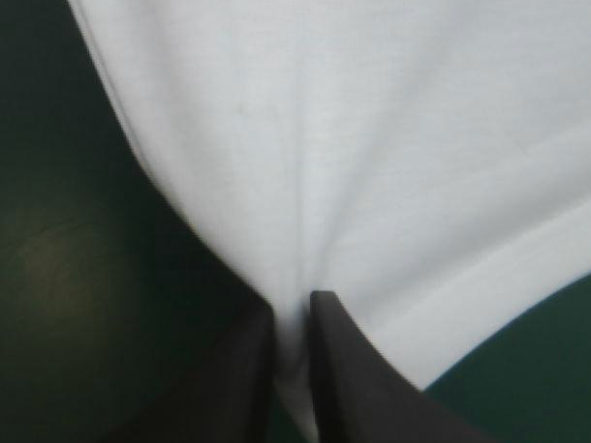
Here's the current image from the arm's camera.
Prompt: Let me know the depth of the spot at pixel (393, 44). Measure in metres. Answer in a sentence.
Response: The spot at pixel (393, 44) lies at roughly 0.158 metres from the camera.

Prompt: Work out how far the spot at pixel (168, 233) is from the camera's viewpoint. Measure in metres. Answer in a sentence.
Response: The depth of the spot at pixel (168, 233) is 0.151 metres.

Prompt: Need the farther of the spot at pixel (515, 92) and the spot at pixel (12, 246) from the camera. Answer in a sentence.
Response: Measured from the camera, the farther of the spot at pixel (515, 92) and the spot at pixel (12, 246) is the spot at pixel (515, 92).

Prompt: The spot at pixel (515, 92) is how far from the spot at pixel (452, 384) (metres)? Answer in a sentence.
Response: Between the spot at pixel (452, 384) and the spot at pixel (515, 92), the distance is 0.105 metres.

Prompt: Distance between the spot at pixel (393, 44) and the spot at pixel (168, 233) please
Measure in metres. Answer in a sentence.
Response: The vector from the spot at pixel (393, 44) to the spot at pixel (168, 233) has a length of 0.096 metres.

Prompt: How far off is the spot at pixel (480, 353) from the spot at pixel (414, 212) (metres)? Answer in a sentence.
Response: As the crow flies, the spot at pixel (414, 212) to the spot at pixel (480, 353) is 0.055 metres.

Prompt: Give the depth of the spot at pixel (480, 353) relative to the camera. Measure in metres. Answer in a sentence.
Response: The camera sees the spot at pixel (480, 353) at a depth of 0.170 metres.

